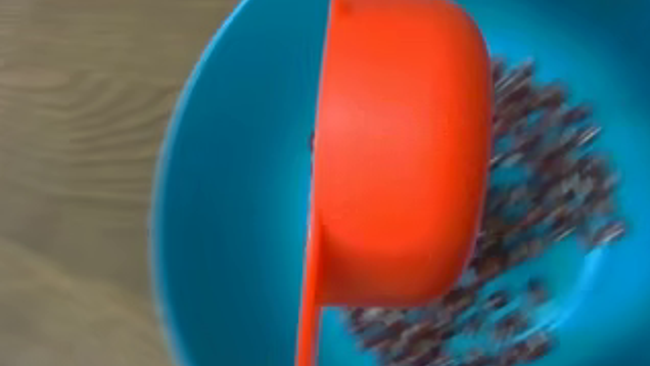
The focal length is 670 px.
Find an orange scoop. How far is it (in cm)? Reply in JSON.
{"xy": [401, 127], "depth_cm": 9.5}
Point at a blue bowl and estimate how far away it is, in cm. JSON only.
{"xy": [573, 5], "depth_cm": 19.3}
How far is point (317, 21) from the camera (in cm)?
23.0
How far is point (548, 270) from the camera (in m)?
0.206
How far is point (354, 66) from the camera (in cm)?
9.7
